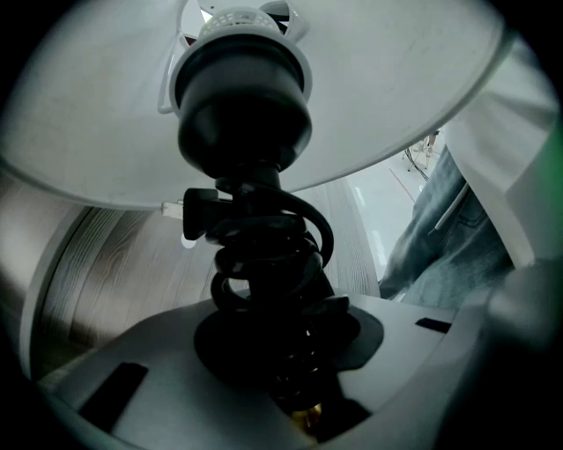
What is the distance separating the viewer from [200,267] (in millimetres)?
363

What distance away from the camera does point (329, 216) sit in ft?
1.381

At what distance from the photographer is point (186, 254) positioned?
1.065 feet

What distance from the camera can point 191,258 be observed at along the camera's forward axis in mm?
340

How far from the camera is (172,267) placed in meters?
0.277

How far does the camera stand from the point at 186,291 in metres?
0.302

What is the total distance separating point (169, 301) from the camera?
24.8 cm

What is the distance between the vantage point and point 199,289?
1.083ft
